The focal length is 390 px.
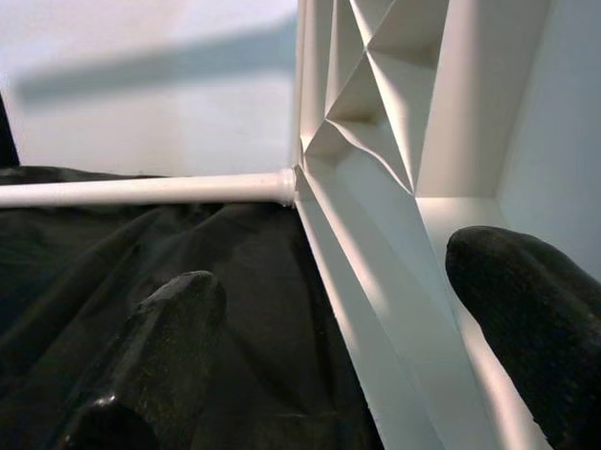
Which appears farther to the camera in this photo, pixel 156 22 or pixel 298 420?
pixel 156 22

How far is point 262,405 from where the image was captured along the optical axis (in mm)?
227

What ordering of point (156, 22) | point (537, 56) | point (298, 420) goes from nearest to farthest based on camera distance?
point (537, 56), point (298, 420), point (156, 22)

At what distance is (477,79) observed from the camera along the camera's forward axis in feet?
0.395

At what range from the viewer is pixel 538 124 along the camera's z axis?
12.0cm

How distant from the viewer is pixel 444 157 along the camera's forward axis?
0.130 m

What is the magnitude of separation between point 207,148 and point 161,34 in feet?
0.521

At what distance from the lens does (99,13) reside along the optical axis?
50.0 cm

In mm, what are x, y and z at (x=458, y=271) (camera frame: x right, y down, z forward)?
(40, 12, 97)

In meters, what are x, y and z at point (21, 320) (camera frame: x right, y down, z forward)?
(-0.197, 0.068, 0.271)

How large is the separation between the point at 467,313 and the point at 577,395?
0.049 metres

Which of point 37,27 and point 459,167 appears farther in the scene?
point 37,27

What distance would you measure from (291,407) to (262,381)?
0.025 metres

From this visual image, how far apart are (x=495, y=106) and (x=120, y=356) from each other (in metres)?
0.126

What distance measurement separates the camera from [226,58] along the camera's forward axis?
20.22 inches

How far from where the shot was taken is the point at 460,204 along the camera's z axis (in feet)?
0.439

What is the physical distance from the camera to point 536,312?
0.068 meters

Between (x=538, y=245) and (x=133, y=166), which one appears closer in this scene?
(x=538, y=245)

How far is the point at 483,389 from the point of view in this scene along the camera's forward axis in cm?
9.9

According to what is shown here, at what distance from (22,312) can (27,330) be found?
2.3cm

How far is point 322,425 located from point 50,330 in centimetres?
19.7

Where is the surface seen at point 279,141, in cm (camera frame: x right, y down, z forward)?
(-3.0, -12.0, 55.0)

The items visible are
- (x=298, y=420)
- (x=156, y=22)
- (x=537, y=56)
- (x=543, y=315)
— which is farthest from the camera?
(x=156, y=22)
